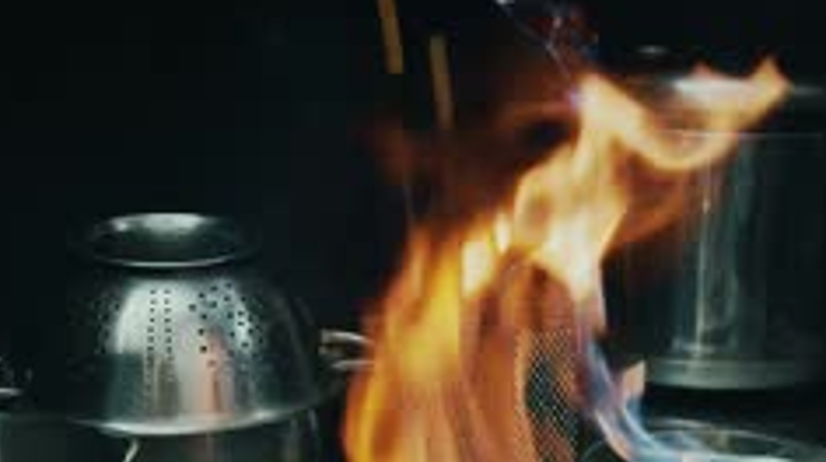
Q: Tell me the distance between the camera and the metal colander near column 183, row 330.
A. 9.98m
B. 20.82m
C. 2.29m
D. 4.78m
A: C. 2.29m
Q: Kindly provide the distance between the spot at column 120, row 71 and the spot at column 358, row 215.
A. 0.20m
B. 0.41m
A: B. 0.41m
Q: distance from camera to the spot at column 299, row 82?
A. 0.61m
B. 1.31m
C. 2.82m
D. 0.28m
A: C. 2.82m
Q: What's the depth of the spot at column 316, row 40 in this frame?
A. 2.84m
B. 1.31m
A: A. 2.84m
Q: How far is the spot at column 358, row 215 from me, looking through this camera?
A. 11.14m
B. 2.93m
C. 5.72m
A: B. 2.93m
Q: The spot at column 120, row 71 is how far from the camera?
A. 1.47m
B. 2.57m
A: B. 2.57m
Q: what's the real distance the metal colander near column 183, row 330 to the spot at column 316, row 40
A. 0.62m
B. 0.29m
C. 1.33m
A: A. 0.62m
